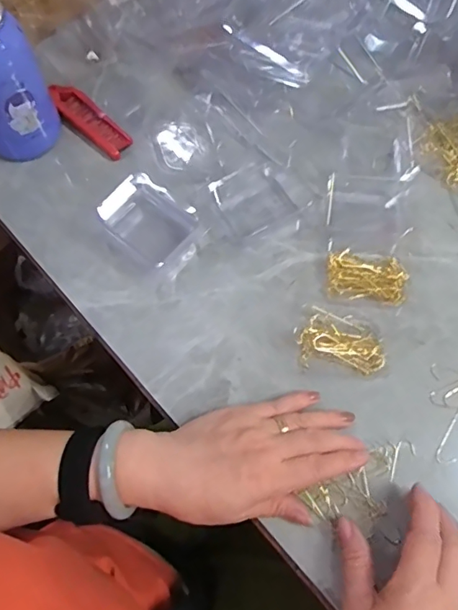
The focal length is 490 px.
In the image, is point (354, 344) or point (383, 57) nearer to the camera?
point (354, 344)

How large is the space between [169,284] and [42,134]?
191 millimetres

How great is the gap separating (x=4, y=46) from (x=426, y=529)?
0.47 meters

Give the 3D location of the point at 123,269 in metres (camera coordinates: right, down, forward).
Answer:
(-0.097, -0.033, 0.450)

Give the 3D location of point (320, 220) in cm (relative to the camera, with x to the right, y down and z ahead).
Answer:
(8.7, -8.1, 46.5)

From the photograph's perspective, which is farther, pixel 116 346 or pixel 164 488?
pixel 116 346

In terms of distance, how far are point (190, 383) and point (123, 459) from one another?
0.09m

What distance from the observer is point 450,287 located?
0.44 m

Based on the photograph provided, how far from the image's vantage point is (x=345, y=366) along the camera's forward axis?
41.1cm

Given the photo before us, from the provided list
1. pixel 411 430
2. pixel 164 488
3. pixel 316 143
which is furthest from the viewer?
pixel 316 143

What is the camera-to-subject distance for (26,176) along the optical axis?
19.22 inches

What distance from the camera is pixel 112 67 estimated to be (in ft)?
1.69

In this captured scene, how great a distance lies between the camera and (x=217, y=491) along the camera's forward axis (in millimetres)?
335

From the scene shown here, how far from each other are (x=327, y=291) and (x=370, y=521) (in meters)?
0.19

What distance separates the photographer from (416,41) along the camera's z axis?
0.52 metres

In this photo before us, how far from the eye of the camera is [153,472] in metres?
0.34

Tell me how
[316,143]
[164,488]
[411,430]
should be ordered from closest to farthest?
[164,488] < [411,430] < [316,143]

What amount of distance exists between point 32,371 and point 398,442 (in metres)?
0.51

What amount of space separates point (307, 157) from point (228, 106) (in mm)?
96

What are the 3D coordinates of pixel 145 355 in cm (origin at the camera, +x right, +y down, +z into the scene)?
(-7.1, 4.3, 41.4)

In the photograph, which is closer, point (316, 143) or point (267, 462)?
point (267, 462)

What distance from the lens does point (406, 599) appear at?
30.0 cm

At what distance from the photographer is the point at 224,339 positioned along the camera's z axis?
0.42 m
